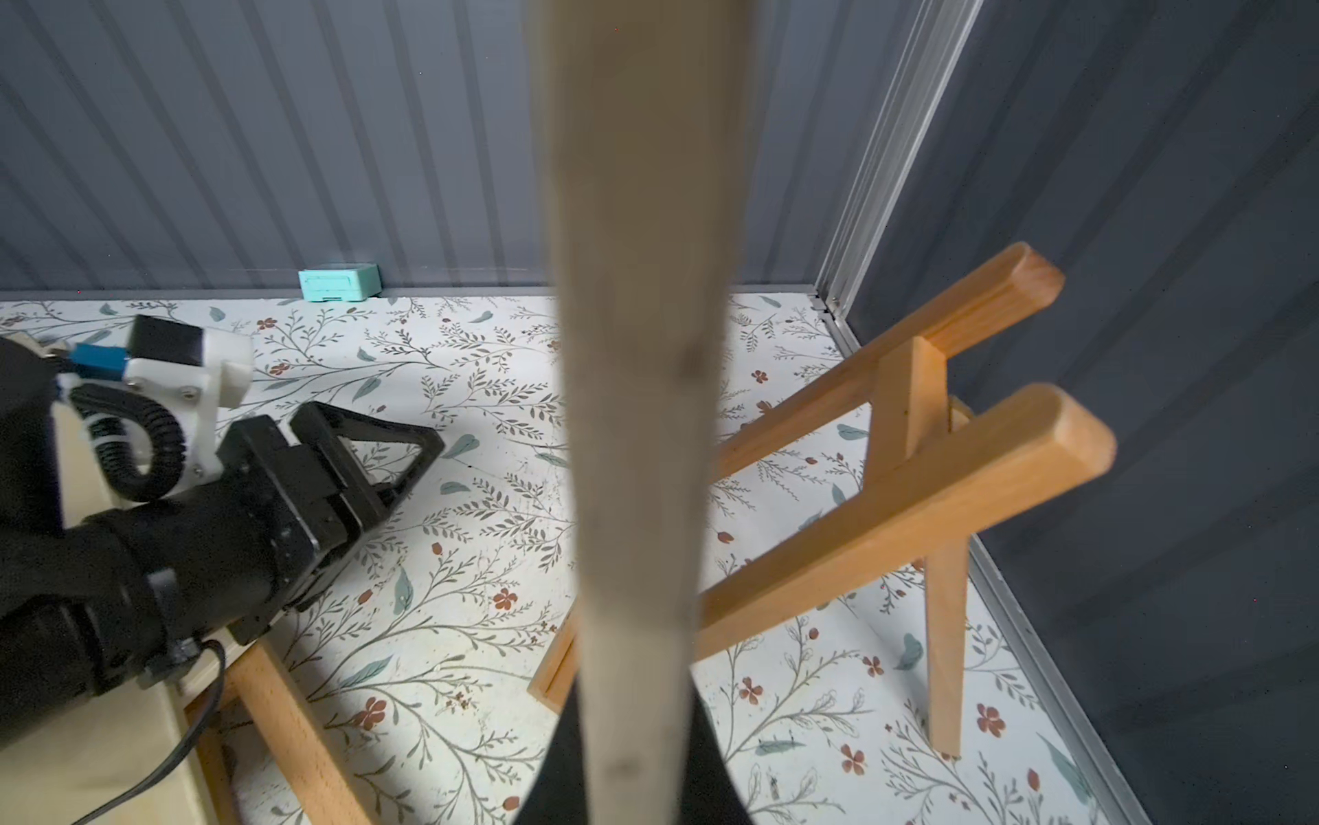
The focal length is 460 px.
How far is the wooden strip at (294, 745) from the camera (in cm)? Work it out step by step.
Actual size ≈ 2.6 cm
Opposite edges: (274, 758), (321, 730)
Apparent size = √((321 - 274)² + (758 - 730)²) = 55 px
Depth = focal length × actual size / apparent size = 460 × 2.6 / 55 = 21.7 cm
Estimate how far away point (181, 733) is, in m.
0.18
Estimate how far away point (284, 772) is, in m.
0.23
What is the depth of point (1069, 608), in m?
0.34
